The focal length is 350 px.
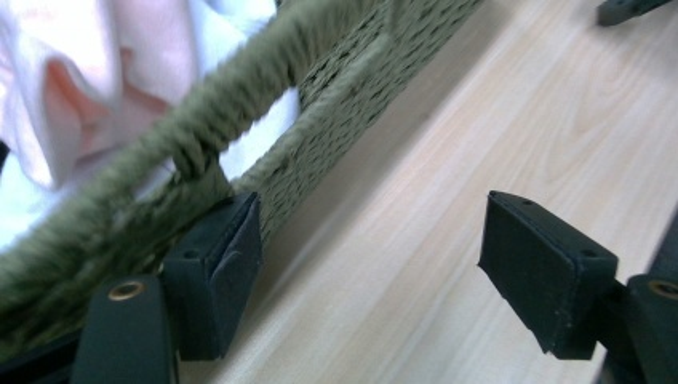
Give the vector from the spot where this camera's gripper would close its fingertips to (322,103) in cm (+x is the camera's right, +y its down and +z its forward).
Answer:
(-1.6, -3.9, 0.8)

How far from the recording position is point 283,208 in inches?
6.18

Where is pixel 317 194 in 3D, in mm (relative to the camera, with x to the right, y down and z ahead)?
(-12, 1, 184)

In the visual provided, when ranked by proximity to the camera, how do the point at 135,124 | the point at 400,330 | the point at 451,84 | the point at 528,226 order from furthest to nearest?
the point at 451,84 → the point at 400,330 → the point at 135,124 → the point at 528,226

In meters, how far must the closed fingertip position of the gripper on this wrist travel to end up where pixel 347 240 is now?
0.068

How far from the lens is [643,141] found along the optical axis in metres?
0.219

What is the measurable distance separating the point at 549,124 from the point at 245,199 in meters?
0.206

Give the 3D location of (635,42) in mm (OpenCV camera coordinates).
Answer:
(211, -107, 245)

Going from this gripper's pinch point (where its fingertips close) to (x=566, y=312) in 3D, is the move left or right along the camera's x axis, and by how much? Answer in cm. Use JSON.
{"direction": "right", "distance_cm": 3.6}

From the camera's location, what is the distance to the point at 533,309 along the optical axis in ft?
0.260

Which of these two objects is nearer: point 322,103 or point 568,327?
point 568,327

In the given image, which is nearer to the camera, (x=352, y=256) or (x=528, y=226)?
(x=528, y=226)

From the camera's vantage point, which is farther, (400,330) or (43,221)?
(400,330)

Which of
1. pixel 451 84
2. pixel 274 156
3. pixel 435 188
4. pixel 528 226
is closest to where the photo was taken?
pixel 528 226

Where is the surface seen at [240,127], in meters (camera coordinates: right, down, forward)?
(-0.022, -0.014, 0.077)

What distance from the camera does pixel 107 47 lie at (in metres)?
0.122

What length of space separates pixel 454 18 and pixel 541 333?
0.595 feet

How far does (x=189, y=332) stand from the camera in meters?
0.067

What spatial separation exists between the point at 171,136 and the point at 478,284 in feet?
0.547

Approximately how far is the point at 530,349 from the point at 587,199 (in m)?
0.095

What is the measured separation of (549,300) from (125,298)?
8.4 cm

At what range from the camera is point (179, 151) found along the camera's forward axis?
66 millimetres

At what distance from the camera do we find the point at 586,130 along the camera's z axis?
8.57 inches

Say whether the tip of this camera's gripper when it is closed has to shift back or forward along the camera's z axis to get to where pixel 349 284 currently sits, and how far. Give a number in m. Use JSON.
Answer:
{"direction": "forward", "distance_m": 0.059}

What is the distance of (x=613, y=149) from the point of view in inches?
8.47

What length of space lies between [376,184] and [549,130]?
11.8 centimetres

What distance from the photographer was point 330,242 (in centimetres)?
17.8
